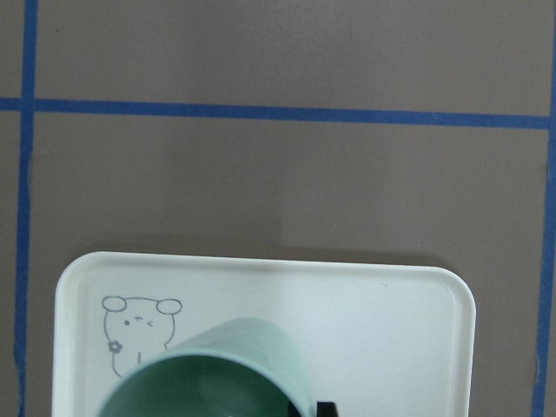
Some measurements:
Depth reading at the spot at pixel <238, 29> (meters)? Number only.
0.301
Depth reading at the spot at pixel <18, 305> (meters)? Number only.
0.306
Depth reading at the spot at pixel <495, 284> (meters)? Number only.
0.309
Depth reading at the spot at pixel <541, 143> (meters)? Number only.
0.305
